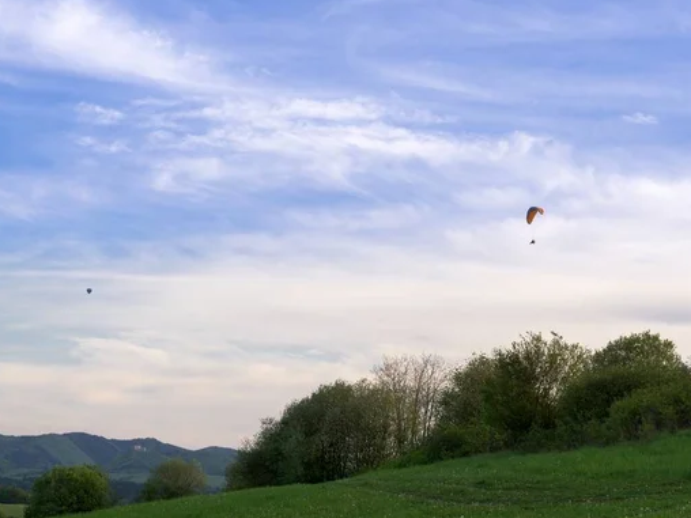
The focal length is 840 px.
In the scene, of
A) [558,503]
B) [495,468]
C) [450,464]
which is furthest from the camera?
[450,464]

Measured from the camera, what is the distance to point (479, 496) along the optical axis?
105ft

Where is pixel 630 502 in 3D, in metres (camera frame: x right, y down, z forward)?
(9.08, 7.76, 26.72)

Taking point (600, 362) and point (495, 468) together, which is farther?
point (600, 362)

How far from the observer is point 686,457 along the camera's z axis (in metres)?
36.6

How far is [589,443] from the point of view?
49389mm

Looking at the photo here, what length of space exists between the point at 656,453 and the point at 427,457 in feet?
92.5

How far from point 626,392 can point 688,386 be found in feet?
20.9

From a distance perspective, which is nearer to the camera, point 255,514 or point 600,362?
point 255,514

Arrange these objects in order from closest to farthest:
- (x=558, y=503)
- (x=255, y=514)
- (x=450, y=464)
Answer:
(x=558, y=503) → (x=255, y=514) → (x=450, y=464)

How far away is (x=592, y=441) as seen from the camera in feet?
163

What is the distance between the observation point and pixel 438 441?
218ft

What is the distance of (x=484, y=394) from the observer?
64.3 meters

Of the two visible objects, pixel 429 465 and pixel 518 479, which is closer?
pixel 518 479

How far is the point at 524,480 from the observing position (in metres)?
35.8

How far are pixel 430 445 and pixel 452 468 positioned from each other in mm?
19184

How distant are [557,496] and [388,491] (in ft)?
31.9

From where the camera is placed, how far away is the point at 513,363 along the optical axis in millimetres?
62145

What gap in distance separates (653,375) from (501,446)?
11675 mm

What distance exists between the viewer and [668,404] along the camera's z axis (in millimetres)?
48250

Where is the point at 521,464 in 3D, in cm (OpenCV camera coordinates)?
(897, 1046, 4263)

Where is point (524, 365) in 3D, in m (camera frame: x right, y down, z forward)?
(13.21, 7.83, 61.81)

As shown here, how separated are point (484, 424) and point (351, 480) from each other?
64.3 feet
